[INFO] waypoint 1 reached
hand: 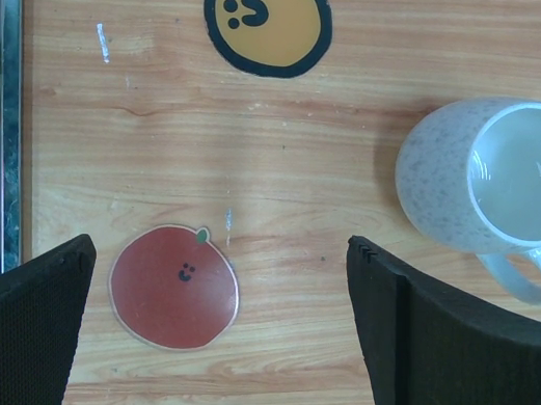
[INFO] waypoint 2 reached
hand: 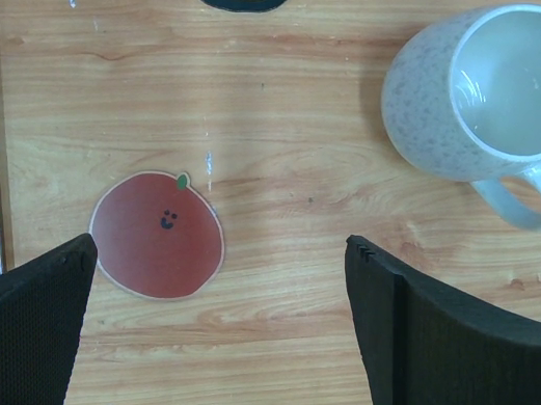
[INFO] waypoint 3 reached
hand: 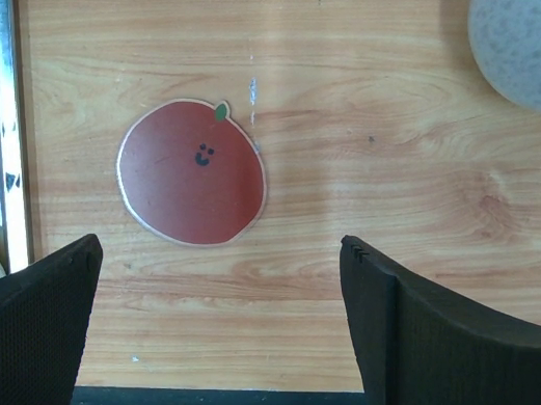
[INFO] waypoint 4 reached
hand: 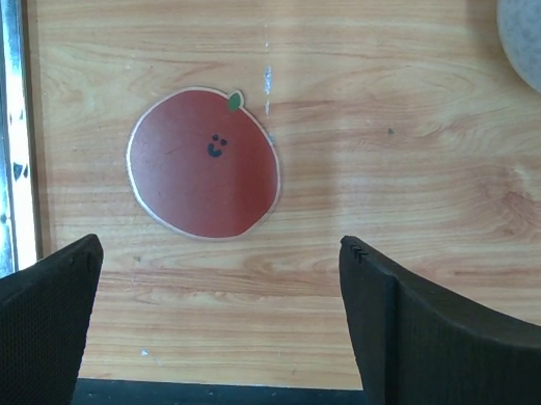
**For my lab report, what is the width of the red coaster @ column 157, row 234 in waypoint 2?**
Around 8.3 centimeters

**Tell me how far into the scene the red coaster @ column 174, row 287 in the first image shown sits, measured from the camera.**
Around 30.0 centimeters

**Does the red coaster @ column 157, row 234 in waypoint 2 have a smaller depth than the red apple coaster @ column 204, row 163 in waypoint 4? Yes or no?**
No

